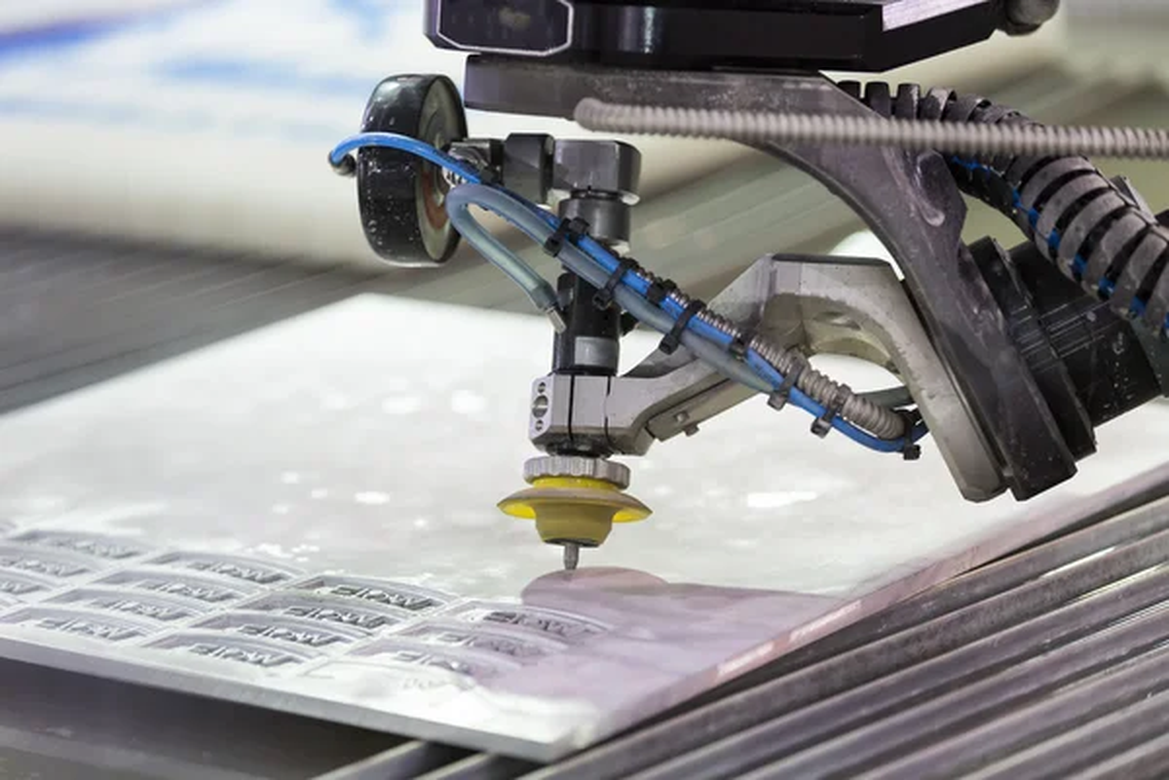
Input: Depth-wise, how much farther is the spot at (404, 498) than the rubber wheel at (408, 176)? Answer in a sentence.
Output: Along the optical axis, the spot at (404, 498) is offset behind the rubber wheel at (408, 176) by 24.7 centimetres.
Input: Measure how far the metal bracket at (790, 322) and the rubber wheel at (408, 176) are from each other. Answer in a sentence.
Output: Taking depth into account, the metal bracket at (790, 322) and the rubber wheel at (408, 176) are 20.1 centimetres apart.
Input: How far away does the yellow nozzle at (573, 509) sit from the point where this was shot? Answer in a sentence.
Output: The yellow nozzle at (573, 509) appears at a camera distance of 121.4 centimetres.
